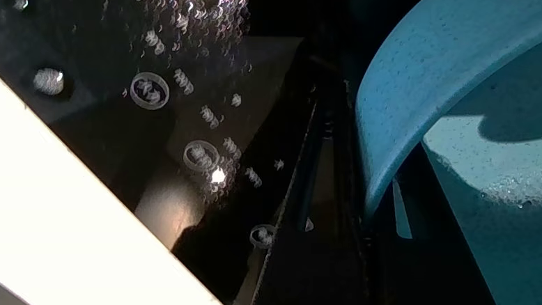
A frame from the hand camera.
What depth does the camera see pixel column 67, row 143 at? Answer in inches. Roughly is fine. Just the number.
7
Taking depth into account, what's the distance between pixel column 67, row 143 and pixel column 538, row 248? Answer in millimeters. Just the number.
181
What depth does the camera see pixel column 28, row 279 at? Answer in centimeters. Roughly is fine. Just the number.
22
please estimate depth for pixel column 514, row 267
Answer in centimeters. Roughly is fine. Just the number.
17
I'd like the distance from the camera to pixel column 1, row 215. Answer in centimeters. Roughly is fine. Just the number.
19
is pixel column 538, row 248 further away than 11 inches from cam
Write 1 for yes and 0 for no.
0
